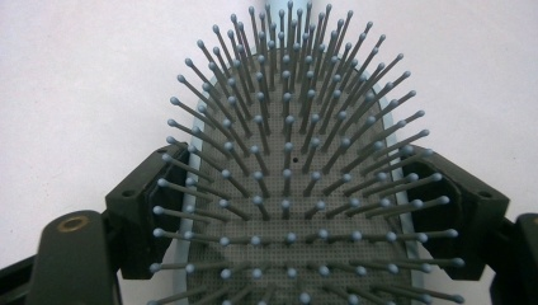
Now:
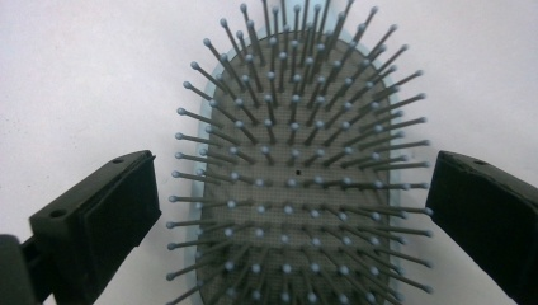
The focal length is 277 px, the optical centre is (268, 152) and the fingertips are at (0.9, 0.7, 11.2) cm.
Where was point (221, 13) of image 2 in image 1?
[196, 37]
